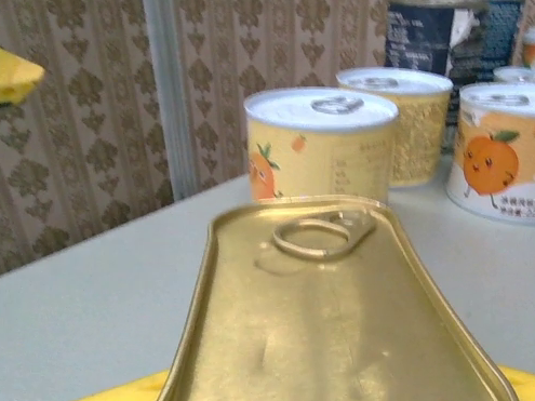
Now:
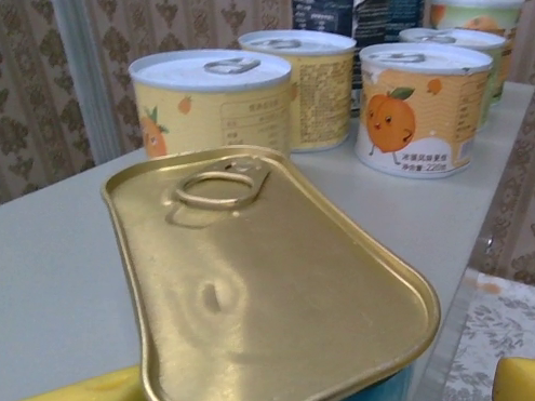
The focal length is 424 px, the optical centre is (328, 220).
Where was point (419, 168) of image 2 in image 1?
[519, 213]
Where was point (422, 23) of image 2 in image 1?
[511, 61]
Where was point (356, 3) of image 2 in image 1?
[452, 44]
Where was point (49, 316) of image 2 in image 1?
[167, 343]
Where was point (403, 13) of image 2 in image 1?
[495, 52]
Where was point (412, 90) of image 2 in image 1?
[517, 133]
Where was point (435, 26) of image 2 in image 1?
[528, 65]
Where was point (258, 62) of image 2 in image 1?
[362, 101]
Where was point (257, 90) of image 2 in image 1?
[367, 131]
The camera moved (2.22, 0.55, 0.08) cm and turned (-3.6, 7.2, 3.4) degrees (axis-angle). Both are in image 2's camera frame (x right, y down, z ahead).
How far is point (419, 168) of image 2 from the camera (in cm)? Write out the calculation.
Match in image 1: (519, 213)
Lens distortion: small
With the camera's turn undone = (519, 213) rotated by (3.6, -7.2, -3.4) degrees = (457, 178)
Disparity in x = 457 - 419 = 38 px
Pixels from centre = 457 - 328 = 129 px
Depth = (focal length * move right - pixels from centre * move ahead) / disparity = (424 * 2.22 - 129 * 0.08) / 38 = (941.28 - 10.32) / 38 = 930.96 / 38 = 24.5 cm
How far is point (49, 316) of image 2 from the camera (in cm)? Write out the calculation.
Match in image 1: (167, 343)
Lens distortion: small
With the camera's turn undone = (167, 343) rotated by (3.6, -7.2, -3.4) degrees = (113, 332)
Disparity in x = 113 - 49 = 64 px
Pixels from centre = 113 - 328 = -215 px
Depth = (focal length * move right - pixels from centre * move ahead) / disparity = (424 * 2.22 - (-215) * 0.08) / 64 = (941.28 - (-17.2)) / 64 = 958.48 / 64 = 15.0 cm
